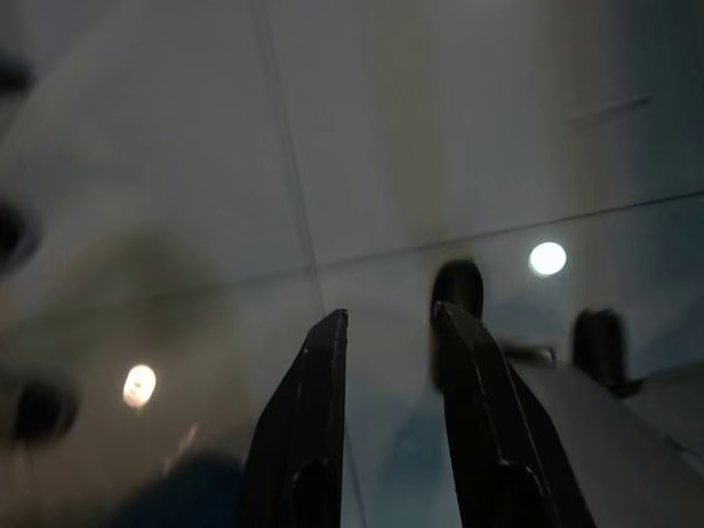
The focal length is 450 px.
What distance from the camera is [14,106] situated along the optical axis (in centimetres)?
86.0

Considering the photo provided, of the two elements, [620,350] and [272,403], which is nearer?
[272,403]

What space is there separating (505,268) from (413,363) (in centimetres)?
19.3

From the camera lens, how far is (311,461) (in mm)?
68

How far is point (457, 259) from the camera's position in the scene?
0.652 meters

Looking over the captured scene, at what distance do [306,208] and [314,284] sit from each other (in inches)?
4.57

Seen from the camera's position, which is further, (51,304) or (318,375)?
(51,304)

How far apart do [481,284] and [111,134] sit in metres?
0.728

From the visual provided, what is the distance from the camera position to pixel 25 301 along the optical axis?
2.735 ft

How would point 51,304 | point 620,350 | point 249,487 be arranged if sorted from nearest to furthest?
point 249,487 < point 620,350 < point 51,304

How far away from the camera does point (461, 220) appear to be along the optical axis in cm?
64.9

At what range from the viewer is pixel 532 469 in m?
0.066

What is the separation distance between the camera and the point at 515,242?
2.123 ft

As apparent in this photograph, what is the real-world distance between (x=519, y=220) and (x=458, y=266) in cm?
11.2

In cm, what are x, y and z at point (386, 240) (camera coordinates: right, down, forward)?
(4.5, -3.5, 65.8)

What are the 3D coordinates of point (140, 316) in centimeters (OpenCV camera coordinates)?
(-39.5, 9.5, 81.2)

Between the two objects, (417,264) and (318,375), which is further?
(417,264)

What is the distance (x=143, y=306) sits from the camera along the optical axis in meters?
0.812

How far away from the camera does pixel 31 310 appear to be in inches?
32.74

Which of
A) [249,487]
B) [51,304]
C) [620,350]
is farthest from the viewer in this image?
[51,304]

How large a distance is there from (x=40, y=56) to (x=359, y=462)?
0.956 m

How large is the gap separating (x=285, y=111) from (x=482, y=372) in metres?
0.670

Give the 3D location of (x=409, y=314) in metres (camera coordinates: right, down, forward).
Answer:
(0.079, 0.073, 0.658)
